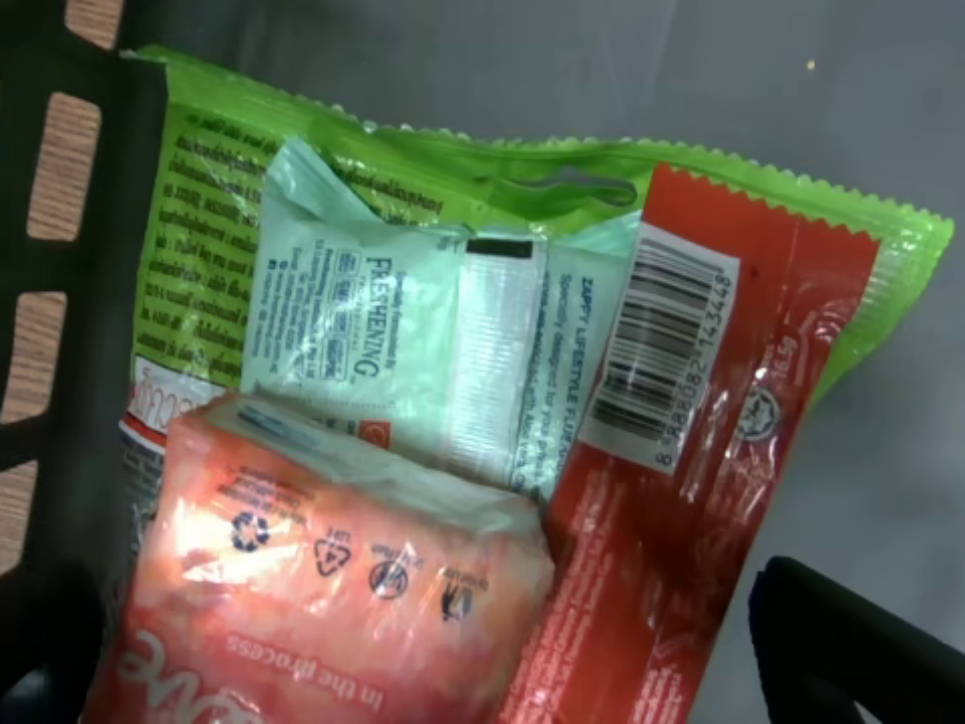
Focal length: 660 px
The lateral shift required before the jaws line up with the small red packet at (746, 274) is 5 centimetres right.
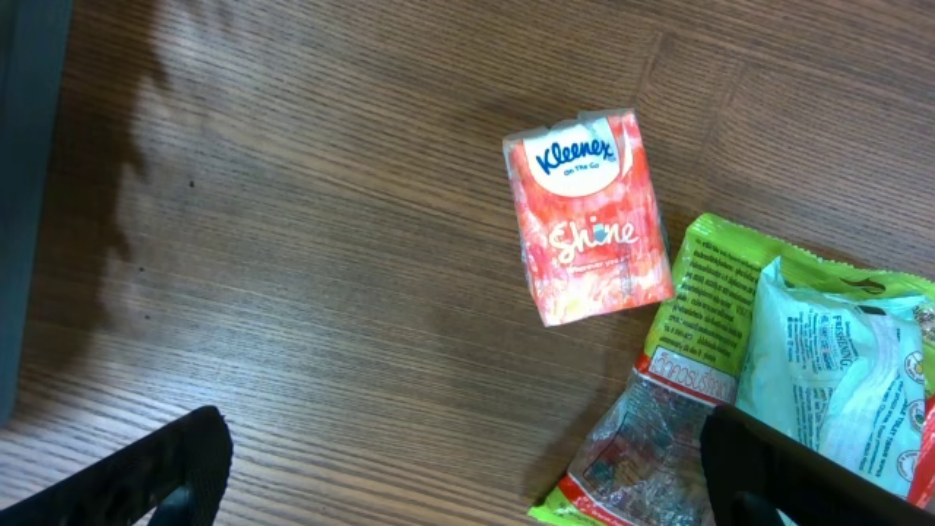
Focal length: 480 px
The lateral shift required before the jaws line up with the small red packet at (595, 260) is 5 centimetres right.
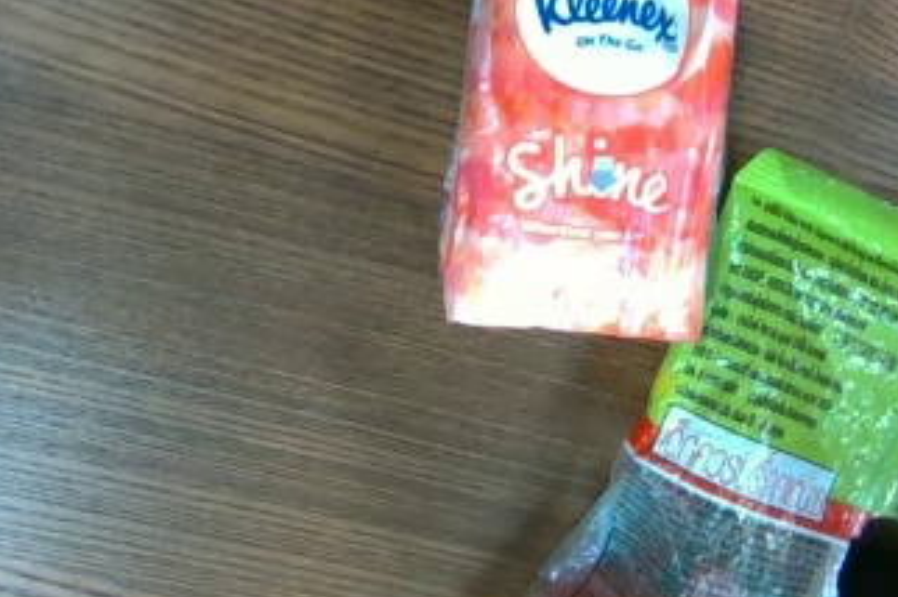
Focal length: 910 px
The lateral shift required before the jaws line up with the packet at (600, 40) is 4 centimetres right.
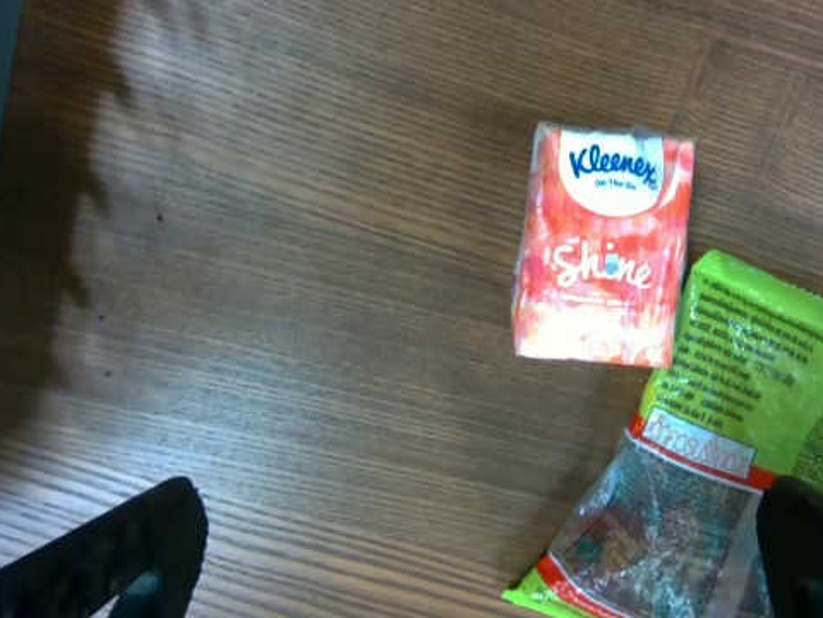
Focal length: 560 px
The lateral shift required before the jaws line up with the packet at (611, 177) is 4 centimetres right.
